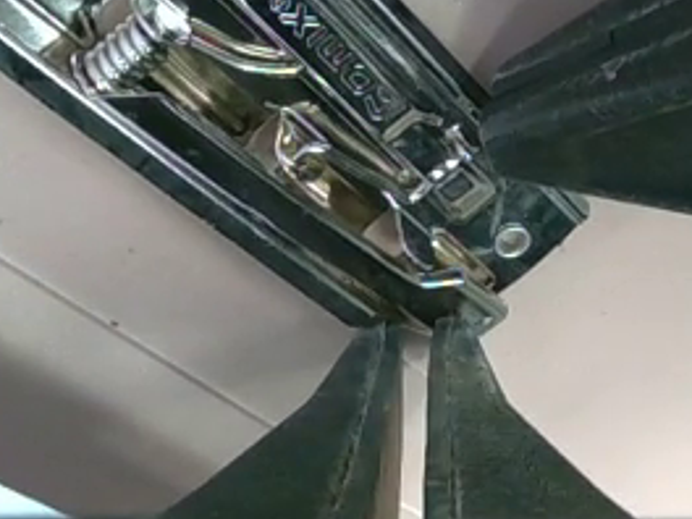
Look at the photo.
Input: How far does the spot at column 190, row 24 lie from the point of view of this shot in m?
Output: 0.119m
Input: What depth would a depth sensor at the camera report for point column 155, row 127 in m?
Output: 0.125m
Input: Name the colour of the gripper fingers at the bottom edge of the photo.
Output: The gripper fingers are a dark, blackish green-grey.
Input: How much is the distance from point column 169, row 187 to the spot at column 190, row 24 in m?
Output: 0.021m
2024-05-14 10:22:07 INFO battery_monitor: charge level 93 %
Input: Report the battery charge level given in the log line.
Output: 93 %
Input: How far does point column 651, row 328 sit from point column 155, row 127 in m?
Output: 0.089m
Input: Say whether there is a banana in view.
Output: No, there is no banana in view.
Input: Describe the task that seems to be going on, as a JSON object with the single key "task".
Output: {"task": "gripping or handling a dark metal device with a spring, possibly an open stapler"}
